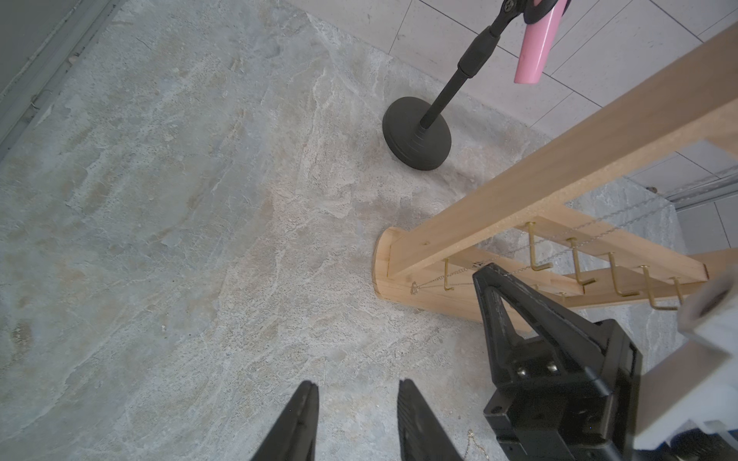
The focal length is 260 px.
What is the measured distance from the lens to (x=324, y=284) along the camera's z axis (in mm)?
287

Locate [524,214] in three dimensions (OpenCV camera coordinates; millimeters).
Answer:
(118, -18, 181)

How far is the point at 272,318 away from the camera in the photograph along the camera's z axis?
10.26 inches

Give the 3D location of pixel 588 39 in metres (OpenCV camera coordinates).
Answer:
(0.353, -0.290, 0.394)

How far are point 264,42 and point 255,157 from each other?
0.170 m

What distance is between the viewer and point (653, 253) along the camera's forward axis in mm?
195

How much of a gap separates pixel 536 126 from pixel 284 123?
504 millimetres

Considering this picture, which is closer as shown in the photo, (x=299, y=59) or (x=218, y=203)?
(x=218, y=203)

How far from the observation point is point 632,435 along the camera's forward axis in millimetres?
141

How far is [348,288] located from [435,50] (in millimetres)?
399

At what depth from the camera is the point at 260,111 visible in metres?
0.321

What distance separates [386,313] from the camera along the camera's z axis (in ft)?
0.988

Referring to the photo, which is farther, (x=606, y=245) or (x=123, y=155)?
(x=123, y=155)

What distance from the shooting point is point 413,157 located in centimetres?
36.5

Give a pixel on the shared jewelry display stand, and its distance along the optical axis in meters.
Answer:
[558, 167], 0.165 meters

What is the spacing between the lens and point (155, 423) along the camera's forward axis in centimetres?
21.0

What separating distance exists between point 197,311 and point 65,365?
3.73 inches

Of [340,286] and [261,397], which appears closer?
[261,397]
